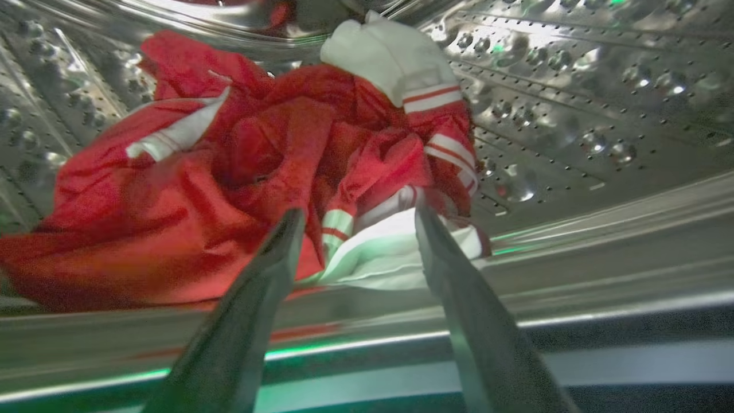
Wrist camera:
The spot at pixel 300,392 is how far from the camera, in inches? Answer in JSON. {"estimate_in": 4.0}
The spot at pixel 323,375 is how far from the camera, in inches? Answer in JSON. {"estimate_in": 4.0}
The spot at pixel 285,256 is how far from the camera, in inches? Answer in JSON. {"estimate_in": 3.5}
The spot at pixel 61,389 is how far from the camera, in inches? Answer in JSON. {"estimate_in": 3.4}
The spot at pixel 67,392 is how far from the camera, in inches? Answer in JSON. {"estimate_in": 3.4}
The spot at pixel 399,173 is how far from the camera, in inches? Answer in JSON. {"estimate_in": 6.2}
Is it more than 3 in from the camera to the spot at pixel 81,245? Answer in JSON. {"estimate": true}
For the log: distance between the spot at pixel 300,392 and the spot at pixel 399,173, in inches? Answer in JSON. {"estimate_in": 4.4}
